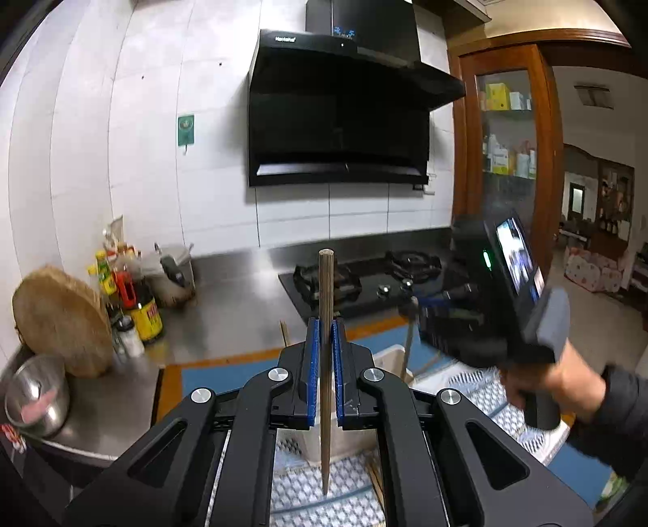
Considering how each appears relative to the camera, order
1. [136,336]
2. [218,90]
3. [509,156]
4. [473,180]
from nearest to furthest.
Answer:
[136,336] → [218,90] → [509,156] → [473,180]

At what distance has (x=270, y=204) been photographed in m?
1.019

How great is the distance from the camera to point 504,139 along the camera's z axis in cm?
101.3

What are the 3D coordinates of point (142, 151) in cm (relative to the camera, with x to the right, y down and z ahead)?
(-74.2, -44.7, 72.7)

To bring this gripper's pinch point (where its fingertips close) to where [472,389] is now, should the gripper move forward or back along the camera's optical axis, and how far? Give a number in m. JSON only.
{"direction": "forward", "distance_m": 0.276}

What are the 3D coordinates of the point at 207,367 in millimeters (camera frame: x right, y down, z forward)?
(-264, 233, 477)

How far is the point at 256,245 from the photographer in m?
1.051

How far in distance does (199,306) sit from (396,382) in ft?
2.868

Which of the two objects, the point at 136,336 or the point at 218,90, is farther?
the point at 218,90

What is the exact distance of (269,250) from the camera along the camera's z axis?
105.5 cm

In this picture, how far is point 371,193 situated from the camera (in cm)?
117.9

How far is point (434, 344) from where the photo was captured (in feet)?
0.564

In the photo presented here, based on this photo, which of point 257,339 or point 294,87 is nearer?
point 257,339

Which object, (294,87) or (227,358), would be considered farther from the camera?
(294,87)

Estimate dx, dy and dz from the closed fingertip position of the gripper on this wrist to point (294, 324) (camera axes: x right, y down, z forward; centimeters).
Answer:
(-9.5, 14.9, 59.5)

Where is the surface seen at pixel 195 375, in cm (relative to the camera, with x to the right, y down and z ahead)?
(-28.7, 24.6, 45.0)

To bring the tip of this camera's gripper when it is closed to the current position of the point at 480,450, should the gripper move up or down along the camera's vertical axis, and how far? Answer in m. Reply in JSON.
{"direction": "down", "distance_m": 0.020}

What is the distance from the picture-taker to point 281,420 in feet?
0.214

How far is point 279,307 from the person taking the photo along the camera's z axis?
2.675 feet

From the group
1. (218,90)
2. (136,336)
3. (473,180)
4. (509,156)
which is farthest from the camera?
(473,180)

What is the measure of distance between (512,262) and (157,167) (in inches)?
43.17

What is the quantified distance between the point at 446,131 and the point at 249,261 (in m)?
1.322

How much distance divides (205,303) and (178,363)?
1.081ft

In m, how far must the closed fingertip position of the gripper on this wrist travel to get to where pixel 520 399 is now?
0.198

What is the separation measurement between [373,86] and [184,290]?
3.522 feet

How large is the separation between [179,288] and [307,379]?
0.857 metres

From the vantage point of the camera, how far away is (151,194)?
802 mm
